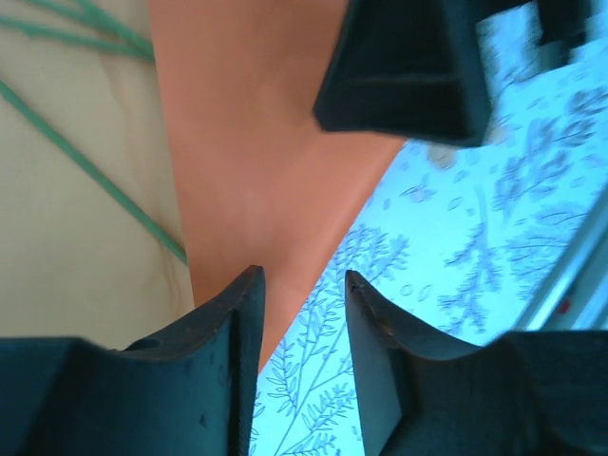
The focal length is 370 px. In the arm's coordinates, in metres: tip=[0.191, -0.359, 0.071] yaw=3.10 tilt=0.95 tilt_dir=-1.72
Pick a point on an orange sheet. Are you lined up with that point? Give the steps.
Orange sheet: at (273, 189)
Where the gripper would land, going straight down: (290, 270)
Offset right in the image ≈ -0.010 m
Offset up in the image ≈ 0.045 m
Image right, in the arm's axes = (cos(yaw), sin(yaw)) = (cos(3.10), sin(3.10)) = (-0.999, 0.042)
Image up, in the arm's axes = (-sin(yaw), cos(yaw)) = (-0.042, -0.999)
Move = offset right × image right + offset up × image up = -0.010 × (-0.999, 0.042) + 0.045 × (-0.042, -0.999) = (0.008, -0.045) m
Goal = tip + move = (0.191, -0.359) + (0.008, -0.045) = (0.199, -0.404) m
Length of the move = √(0.008² + (-0.045)²) = 0.046 m
Lined up (within 0.02 m)? 0.046 ≥ 0.02, so no
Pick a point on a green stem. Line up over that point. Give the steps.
Green stem: at (43, 128)
Where the gripper would land, going straight down: (290, 270)
Offset right in the image ≈ -0.130 m
Offset up in the image ≈ 0.075 m
Image right, in the arm's axes = (cos(yaw), sin(yaw)) = (cos(3.10), sin(3.10)) = (-0.999, 0.042)
Image up, in the arm's axes = (-sin(yaw), cos(yaw)) = (-0.042, -0.999)
Move = offset right × image right + offset up × image up = -0.130 × (-0.999, 0.042) + 0.075 × (-0.042, -0.999) = (0.127, -0.080) m
Goal = tip + move = (0.191, -0.359) + (0.127, -0.080) = (0.318, -0.439) m
Length of the move = √(0.127² + (-0.080)²) = 0.150 m
Lined up already (within 0.02 m)? 0.150 ≥ 0.02, so no
